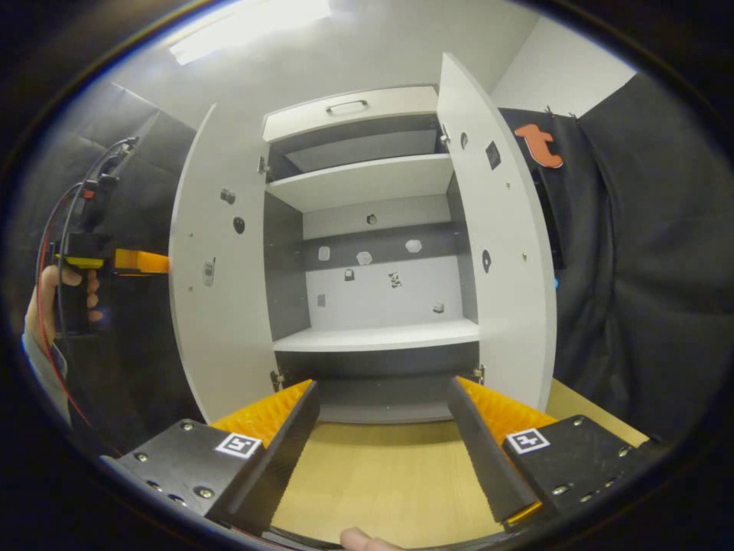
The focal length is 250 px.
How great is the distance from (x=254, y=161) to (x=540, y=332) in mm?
659

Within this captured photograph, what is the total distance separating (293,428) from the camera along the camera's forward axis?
0.306 ft

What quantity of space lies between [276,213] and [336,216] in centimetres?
21.2

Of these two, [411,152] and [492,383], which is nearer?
[492,383]

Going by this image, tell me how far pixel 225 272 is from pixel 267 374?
0.879 ft

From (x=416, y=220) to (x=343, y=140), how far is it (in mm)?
343

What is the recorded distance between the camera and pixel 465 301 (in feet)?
2.036

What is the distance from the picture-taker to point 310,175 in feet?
1.707

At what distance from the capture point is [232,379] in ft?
1.192

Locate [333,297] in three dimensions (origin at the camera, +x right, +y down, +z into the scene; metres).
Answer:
(-0.105, 0.077, 0.759)

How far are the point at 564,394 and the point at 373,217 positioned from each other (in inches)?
35.53

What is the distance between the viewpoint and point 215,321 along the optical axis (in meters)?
0.358

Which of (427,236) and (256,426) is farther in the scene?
(427,236)

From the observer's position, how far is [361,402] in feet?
1.868

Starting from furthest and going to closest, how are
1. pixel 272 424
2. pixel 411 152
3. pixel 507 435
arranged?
1. pixel 411 152
2. pixel 272 424
3. pixel 507 435

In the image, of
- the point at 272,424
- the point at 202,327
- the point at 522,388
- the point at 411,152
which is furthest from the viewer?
the point at 411,152

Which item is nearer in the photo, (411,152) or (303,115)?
(303,115)

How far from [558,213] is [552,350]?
0.751 metres

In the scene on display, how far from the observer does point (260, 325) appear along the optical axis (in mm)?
487

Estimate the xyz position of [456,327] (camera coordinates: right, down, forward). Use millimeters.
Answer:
(220, 147, 563)

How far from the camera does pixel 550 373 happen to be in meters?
0.178

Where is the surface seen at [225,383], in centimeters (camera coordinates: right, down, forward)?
(-25.6, 21.2, 34.0)

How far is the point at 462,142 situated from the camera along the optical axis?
359 mm
